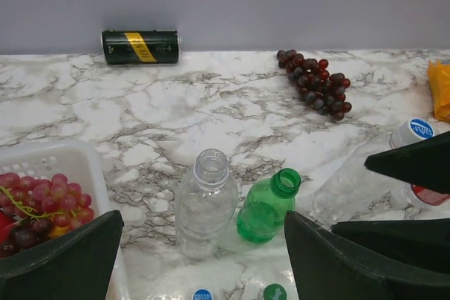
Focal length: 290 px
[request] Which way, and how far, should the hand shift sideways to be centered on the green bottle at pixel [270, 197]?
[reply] 68 mm right
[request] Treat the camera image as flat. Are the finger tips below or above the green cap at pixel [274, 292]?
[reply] above
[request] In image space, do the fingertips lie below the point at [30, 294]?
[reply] no
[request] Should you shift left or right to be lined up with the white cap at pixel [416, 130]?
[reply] right
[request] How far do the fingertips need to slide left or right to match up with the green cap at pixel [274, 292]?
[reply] 87 mm right
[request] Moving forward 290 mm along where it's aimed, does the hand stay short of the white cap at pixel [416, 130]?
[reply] no
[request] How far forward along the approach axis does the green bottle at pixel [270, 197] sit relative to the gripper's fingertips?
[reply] 111 mm
